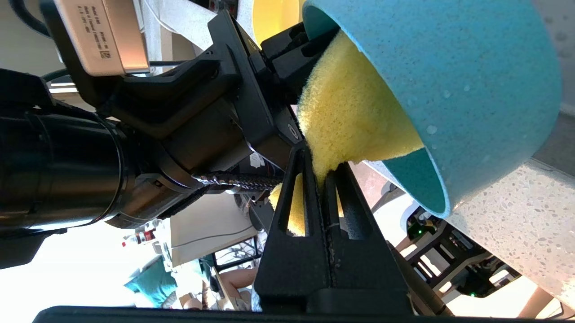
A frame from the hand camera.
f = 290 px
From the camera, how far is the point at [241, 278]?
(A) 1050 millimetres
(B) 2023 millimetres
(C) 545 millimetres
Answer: B
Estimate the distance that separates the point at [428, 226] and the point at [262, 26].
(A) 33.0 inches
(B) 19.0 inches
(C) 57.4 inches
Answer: A
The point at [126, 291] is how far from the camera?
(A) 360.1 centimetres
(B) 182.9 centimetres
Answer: A
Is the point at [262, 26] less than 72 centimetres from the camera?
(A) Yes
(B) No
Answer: A
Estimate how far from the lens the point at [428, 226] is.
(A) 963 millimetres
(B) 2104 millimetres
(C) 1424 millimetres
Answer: A
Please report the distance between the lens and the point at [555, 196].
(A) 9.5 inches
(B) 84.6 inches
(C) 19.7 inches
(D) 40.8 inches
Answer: A
